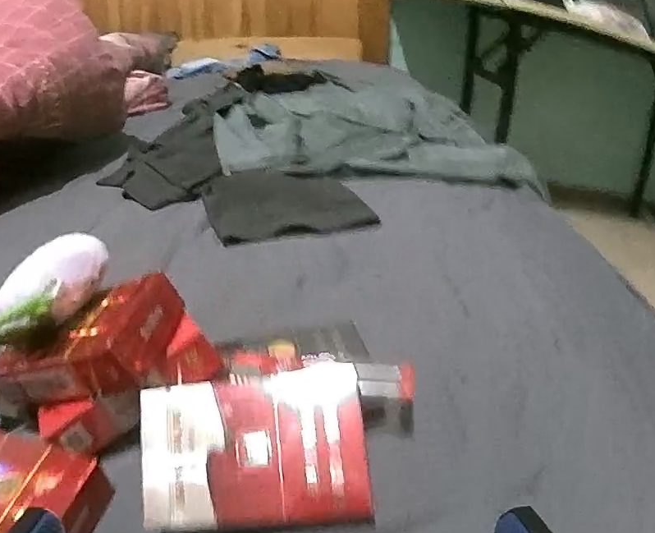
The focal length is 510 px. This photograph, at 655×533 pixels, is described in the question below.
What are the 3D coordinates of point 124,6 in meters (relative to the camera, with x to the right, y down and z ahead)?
(-0.615, -0.876, 1.396)

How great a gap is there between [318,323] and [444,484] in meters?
0.129

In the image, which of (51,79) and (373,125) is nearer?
(51,79)

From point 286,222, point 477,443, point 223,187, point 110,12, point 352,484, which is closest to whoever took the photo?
point 352,484

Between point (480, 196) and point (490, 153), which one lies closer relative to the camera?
point (480, 196)

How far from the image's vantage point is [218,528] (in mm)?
171

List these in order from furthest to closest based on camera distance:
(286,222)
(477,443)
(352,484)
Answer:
(286,222) > (477,443) > (352,484)

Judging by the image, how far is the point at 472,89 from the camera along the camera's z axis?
1569 millimetres

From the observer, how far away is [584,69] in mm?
1560

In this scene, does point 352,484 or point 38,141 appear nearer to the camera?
point 352,484

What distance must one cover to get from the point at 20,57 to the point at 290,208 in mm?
361

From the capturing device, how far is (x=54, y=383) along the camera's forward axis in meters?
0.189

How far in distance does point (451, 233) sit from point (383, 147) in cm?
20.5

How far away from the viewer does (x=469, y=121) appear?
0.784m

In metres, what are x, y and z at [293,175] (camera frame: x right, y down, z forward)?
(-0.033, -0.092, 0.505)

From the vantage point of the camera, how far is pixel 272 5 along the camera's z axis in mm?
1437

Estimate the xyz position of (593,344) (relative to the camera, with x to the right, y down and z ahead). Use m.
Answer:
(0.167, 0.041, 0.284)

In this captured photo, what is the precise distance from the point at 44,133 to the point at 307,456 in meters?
0.526

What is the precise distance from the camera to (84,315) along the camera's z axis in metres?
0.202

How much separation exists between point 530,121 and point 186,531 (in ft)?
5.951

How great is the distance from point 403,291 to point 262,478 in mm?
187

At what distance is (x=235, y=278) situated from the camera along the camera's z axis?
13.38 inches

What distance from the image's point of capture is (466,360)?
264mm
